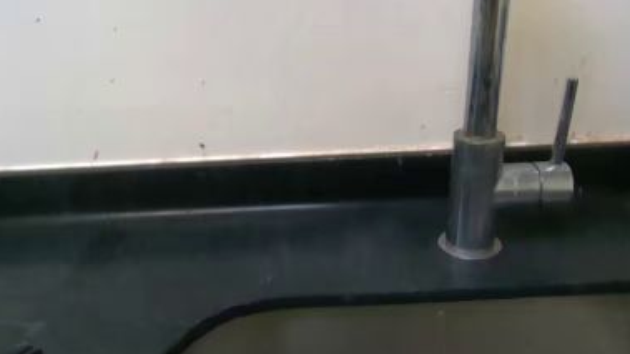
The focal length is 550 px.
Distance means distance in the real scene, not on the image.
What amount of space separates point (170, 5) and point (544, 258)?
0.358 meters

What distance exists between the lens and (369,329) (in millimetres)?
390

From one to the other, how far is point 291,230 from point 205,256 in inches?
3.03

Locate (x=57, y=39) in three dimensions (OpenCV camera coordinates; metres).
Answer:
(-0.217, -0.116, 0.459)

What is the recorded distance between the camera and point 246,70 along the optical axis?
1.548 ft

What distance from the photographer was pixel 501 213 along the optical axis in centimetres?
47.4

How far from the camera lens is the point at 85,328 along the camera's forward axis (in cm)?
36.4

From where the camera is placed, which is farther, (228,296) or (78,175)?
(78,175)

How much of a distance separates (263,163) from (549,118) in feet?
0.861

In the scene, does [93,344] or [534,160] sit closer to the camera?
[93,344]

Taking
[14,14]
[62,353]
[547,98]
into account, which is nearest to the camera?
[62,353]

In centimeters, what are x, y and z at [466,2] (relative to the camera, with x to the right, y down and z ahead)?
(12.4, -14.3, 45.2)

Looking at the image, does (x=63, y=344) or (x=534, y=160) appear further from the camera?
(x=534, y=160)

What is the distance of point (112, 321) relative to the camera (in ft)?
1.207

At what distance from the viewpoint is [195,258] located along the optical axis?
1.422 ft

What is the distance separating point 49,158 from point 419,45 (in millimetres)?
350

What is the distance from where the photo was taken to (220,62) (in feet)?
1.536

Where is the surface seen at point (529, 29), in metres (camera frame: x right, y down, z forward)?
(0.181, -0.125, 0.466)

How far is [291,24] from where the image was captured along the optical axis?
457mm

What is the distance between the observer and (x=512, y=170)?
0.404 meters

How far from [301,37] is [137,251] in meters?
0.226

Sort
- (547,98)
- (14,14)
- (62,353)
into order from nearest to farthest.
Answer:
(62,353)
(14,14)
(547,98)

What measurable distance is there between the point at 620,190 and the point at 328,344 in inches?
12.40
